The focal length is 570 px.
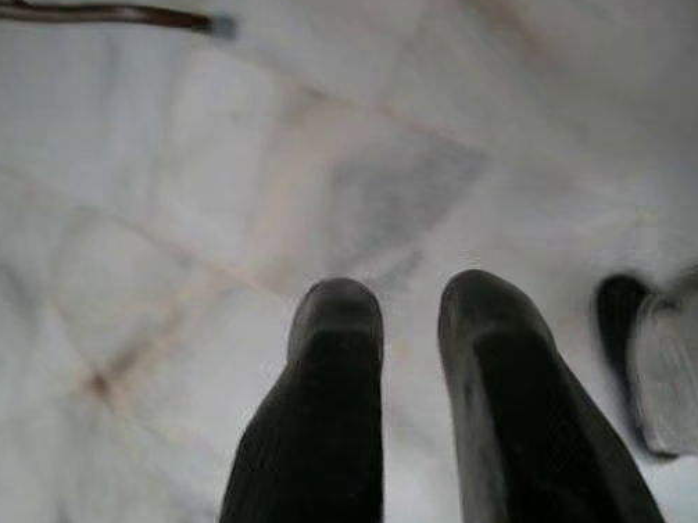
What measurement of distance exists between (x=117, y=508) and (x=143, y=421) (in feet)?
0.455

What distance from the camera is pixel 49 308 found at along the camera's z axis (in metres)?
0.856

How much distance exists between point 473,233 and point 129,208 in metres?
0.483

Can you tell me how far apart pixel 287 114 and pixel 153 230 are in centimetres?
25.1

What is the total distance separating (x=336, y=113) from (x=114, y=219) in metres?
0.361

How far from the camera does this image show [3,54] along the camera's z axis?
34.76 inches

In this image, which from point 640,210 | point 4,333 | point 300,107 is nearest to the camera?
point 640,210

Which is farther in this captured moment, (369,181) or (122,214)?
(122,214)

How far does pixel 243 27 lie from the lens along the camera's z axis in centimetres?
77.4

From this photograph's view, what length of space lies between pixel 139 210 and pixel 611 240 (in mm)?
614

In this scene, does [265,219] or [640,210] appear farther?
[265,219]

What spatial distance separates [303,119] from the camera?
71.9cm

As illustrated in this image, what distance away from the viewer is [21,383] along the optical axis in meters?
0.871

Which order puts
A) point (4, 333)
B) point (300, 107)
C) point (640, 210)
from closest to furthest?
point (640, 210) → point (300, 107) → point (4, 333)

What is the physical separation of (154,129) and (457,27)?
43.4 centimetres

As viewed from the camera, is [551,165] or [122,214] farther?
[122,214]

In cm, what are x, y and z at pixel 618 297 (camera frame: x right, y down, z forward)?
(28.1, 3.8, 58.5)

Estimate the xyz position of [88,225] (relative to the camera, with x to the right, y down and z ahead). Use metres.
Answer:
(-0.375, -0.052, 0.841)

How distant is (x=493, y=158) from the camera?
0.643 metres

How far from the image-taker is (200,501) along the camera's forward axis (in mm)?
774

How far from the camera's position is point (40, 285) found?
33.94 inches

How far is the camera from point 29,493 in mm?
870

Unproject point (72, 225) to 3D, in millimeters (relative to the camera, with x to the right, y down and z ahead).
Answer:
(-400, -52, 848)
